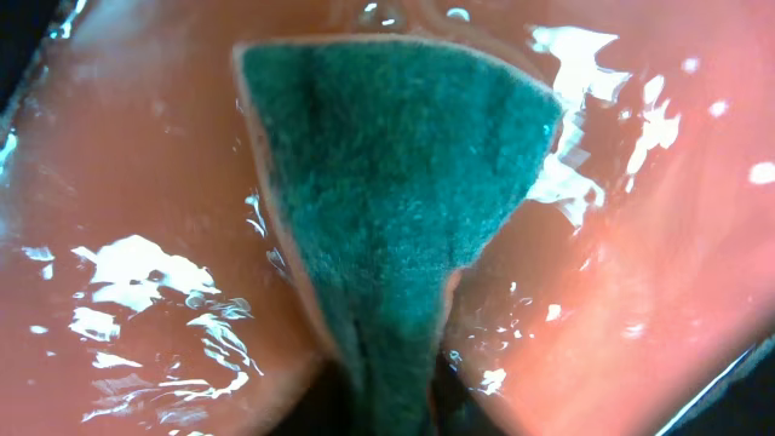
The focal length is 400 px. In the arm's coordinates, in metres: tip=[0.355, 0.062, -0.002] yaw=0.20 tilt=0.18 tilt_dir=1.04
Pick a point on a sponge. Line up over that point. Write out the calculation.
Sponge: pixel (407, 122)
Spot straight below the gripper: (383, 349)
Offset right in the picture ≈ 0.002 m
Offset up in the picture ≈ 0.057 m
Picture right, in the arm's axes = (cos(yaw), sin(yaw)) = (cos(0.20), sin(0.20)) = (0.980, 0.199)
Picture up, in the arm's axes = (-sin(yaw), cos(yaw)) = (-0.199, 0.980)
Move = offset right × picture right + offset up × picture up = 0.002 × (0.980, 0.199) + 0.057 × (-0.199, 0.980) = (-0.009, 0.056) m
Target = tip + move = (0.355, 0.062) + (-0.009, 0.056) = (0.346, 0.118) m
Distance to move = √((-0.009)² + 0.056²) = 0.057 m
Lined up already (within 0.02 m)? 0.057 ≥ 0.02, so no
